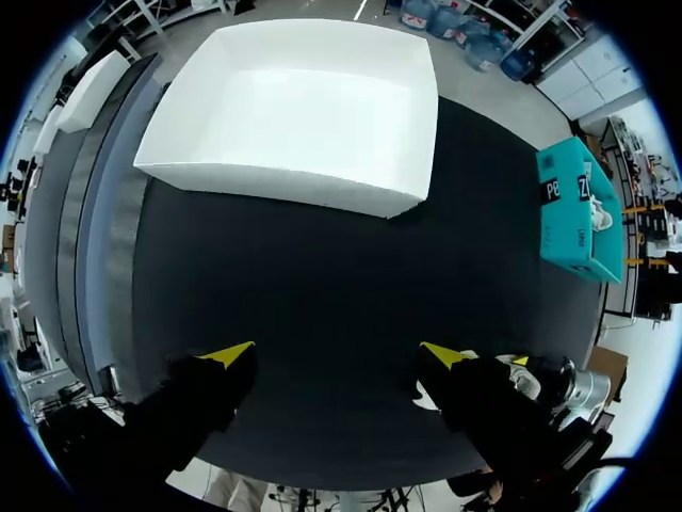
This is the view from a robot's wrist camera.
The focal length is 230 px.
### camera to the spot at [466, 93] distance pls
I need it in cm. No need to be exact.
~34 cm

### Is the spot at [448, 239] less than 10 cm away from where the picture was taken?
no

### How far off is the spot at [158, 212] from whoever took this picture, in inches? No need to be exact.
~13 in

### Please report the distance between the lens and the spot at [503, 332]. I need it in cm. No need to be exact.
~37 cm

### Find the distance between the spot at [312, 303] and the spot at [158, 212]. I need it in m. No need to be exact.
~0.35 m

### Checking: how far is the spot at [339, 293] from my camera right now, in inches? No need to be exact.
~14 in

